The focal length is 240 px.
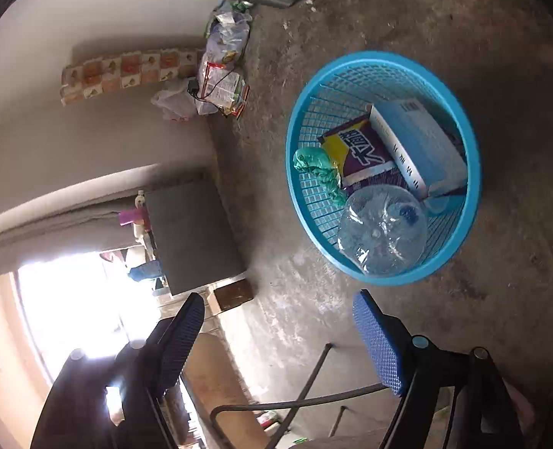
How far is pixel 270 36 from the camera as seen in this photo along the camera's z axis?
0.580 m

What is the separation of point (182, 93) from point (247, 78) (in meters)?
0.456

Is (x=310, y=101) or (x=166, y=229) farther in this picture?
(x=166, y=229)

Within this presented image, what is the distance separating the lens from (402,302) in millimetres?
436

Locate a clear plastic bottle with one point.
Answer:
(382,235)

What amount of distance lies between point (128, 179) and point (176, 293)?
66.3 cm

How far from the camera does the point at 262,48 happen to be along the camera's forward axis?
2.069ft

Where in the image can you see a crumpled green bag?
(317, 171)

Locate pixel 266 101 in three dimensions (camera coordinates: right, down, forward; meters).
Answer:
(-0.031, -0.403, 0.692)

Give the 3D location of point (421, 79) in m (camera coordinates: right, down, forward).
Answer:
(0.118, -0.122, 0.139)

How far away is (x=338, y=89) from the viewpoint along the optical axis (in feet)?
0.838

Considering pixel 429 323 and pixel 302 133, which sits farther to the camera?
pixel 429 323

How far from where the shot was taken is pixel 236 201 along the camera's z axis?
1.073 metres

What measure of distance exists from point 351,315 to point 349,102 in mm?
527

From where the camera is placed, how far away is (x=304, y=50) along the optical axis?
1.609 ft

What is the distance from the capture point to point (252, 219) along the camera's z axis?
978 mm

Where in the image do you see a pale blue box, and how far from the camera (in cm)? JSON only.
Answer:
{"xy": [420, 144], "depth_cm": 20.1}

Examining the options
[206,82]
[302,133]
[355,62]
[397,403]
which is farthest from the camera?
[206,82]

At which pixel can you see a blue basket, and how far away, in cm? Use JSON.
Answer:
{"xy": [470, 197], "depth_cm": 13.1}

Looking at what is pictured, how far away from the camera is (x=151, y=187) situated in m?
1.294

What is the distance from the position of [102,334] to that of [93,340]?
14.9cm
